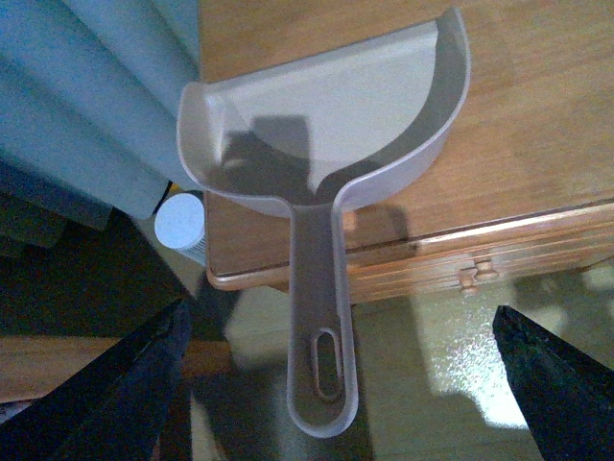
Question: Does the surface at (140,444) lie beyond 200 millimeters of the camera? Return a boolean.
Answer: False

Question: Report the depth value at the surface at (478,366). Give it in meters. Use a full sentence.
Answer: From the lens, the surface at (478,366) is about 0.667 meters away.

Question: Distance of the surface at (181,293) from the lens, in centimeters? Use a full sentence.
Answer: Seen from the camera, the surface at (181,293) lies at a depth of 90.1 centimeters.

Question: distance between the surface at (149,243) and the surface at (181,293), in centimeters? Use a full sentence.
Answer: The Euclidean distance from the surface at (149,243) to the surface at (181,293) measures 17.7 centimeters.

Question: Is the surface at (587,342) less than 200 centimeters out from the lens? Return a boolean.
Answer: True

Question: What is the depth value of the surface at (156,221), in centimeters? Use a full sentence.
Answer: From where the picture was taken, the surface at (156,221) is about 73.2 centimeters away.

